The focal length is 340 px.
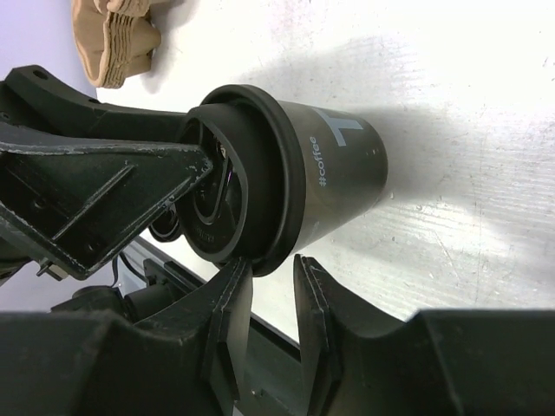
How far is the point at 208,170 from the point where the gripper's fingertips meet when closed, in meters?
0.045

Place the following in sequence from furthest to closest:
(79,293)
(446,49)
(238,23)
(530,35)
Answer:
(79,293), (238,23), (446,49), (530,35)

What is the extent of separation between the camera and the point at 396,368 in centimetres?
4.3

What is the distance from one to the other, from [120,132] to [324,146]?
0.118 m

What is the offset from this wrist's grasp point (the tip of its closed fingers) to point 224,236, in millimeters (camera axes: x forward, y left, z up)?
(9, 21, 5)

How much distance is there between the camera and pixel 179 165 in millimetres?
151

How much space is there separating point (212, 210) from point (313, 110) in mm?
70

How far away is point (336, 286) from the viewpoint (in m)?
0.102

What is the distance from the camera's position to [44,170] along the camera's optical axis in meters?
0.150

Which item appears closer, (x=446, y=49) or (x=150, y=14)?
(x=446, y=49)

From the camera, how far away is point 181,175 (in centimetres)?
15.3

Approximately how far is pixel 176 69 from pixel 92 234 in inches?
10.37

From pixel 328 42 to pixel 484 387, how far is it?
0.225 meters

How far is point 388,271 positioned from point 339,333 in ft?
0.530

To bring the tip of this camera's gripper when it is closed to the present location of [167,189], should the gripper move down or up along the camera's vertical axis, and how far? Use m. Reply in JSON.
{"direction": "up", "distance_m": 0.027}

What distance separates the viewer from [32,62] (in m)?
0.569

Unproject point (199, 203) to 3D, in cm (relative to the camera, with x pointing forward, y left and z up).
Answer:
(16.9, 3.8, 0.2)

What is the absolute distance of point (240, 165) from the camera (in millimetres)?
131

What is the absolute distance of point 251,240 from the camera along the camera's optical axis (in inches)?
5.46

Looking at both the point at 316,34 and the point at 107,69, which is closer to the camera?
the point at 316,34

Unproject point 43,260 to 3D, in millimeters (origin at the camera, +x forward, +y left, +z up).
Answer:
(160, 110, -25)

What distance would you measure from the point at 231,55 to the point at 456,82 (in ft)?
0.639

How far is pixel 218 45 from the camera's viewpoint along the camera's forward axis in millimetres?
305

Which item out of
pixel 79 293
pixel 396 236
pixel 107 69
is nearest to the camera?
pixel 396 236

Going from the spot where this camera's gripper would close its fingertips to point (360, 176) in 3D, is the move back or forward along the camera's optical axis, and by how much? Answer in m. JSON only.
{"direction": "forward", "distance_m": 0.023}

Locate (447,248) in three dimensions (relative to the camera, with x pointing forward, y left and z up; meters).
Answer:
(0.184, -0.093, -0.023)
